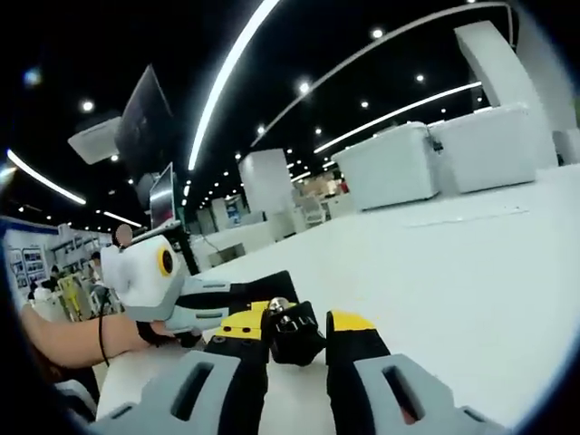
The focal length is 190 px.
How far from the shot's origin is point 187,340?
13.4 cm

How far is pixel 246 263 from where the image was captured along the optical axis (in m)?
0.522

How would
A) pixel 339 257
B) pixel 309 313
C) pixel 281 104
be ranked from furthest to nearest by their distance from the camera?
pixel 281 104, pixel 339 257, pixel 309 313

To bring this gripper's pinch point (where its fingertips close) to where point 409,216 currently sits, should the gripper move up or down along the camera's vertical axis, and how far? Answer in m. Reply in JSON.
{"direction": "up", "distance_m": 0.063}

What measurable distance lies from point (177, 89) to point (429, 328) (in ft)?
10.488

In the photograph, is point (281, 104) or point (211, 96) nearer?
point (211, 96)

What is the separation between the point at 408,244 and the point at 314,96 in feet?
13.579

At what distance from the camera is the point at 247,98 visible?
289.6 centimetres

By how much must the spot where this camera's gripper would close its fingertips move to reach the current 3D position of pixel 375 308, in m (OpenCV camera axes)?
(0.064, 0.033, 0.036)

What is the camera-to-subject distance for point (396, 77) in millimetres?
2877

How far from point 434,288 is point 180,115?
360.4cm

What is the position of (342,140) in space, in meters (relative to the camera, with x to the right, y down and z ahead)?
(1.214, -2.227, 5.049)

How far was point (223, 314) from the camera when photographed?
15.0cm

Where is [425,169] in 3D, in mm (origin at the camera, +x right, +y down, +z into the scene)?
(442, -172, 550)

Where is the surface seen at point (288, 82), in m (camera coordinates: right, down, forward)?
(-0.195, -2.421, 2.774)

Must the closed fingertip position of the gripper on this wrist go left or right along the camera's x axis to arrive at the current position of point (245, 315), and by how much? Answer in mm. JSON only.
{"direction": "left", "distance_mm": 40}

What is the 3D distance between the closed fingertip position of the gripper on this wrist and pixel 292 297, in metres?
0.073

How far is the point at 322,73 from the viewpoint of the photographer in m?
2.625

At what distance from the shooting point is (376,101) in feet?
12.720

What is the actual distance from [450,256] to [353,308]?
0.147 metres

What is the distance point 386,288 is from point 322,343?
126mm

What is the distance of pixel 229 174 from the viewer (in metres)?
5.187

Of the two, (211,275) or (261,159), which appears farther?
(261,159)

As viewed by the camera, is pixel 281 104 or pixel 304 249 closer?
pixel 304 249

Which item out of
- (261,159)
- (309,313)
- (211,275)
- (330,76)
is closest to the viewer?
(309,313)

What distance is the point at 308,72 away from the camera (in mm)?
2578

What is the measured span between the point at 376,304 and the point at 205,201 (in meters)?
6.023
